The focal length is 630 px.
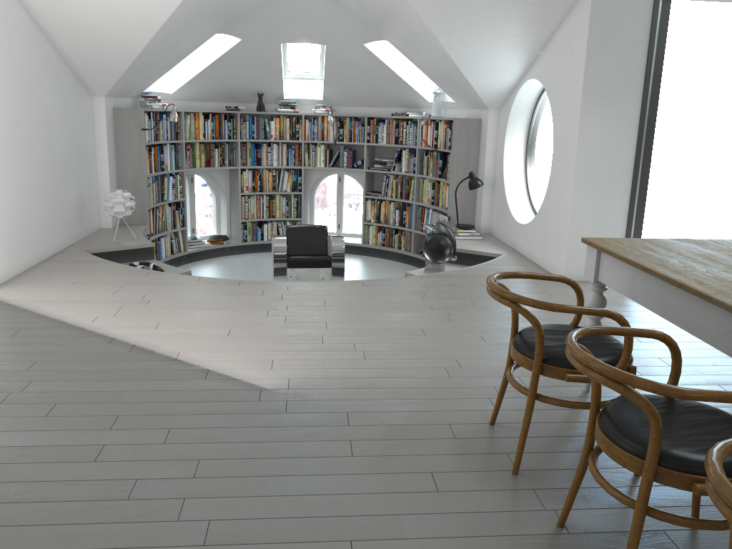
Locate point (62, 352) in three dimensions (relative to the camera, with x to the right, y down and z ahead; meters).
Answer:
(-1.72, 0.55, 3.59)

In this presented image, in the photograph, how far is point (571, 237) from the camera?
546 centimetres

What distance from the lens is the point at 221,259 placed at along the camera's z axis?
8936 millimetres

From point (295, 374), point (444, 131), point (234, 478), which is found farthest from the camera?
point (444, 131)

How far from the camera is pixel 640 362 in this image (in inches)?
146

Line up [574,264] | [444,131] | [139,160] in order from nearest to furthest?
[574,264]
[139,160]
[444,131]

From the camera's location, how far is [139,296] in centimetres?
471

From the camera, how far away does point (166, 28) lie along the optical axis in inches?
228

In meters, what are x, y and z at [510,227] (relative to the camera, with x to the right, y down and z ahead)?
(1.59, -0.31, 6.99)

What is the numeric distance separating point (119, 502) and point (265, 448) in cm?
60

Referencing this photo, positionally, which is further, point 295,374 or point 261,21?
point 261,21

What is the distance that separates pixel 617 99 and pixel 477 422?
11.4 feet

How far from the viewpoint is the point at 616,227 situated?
18.0ft

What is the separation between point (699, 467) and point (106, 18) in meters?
5.56

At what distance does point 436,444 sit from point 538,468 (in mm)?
427

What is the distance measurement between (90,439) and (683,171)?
885 centimetres

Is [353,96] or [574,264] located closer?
[574,264]

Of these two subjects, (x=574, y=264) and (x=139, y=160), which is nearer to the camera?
(x=574, y=264)

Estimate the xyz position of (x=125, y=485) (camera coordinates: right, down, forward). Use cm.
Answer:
(-89, 85, 235)

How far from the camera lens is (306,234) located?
7732mm

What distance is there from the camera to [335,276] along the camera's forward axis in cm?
736

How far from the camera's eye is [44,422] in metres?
2.80

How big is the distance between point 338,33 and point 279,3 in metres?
0.85
